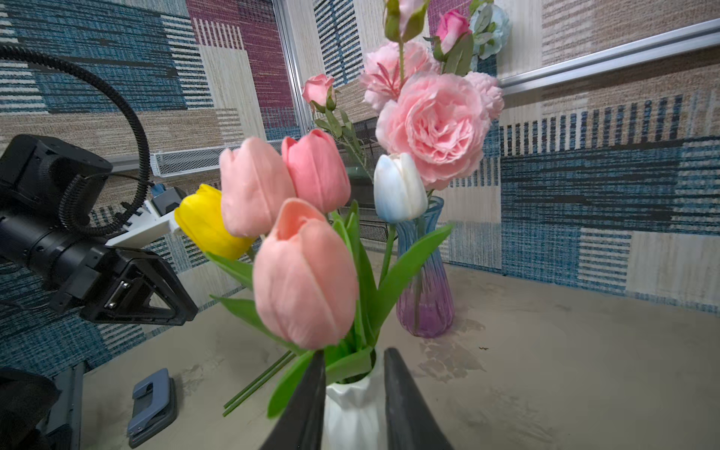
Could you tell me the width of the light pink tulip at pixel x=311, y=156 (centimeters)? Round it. 3 centimeters.
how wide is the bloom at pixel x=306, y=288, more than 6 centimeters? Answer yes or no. No.
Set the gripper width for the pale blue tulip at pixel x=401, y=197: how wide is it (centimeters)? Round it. 3 centimeters.
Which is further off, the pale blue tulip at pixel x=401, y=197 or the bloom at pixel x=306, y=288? The pale blue tulip.
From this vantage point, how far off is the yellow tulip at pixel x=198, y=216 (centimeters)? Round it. 14 centimeters.
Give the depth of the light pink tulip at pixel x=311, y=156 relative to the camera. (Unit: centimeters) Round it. 13 centimeters.
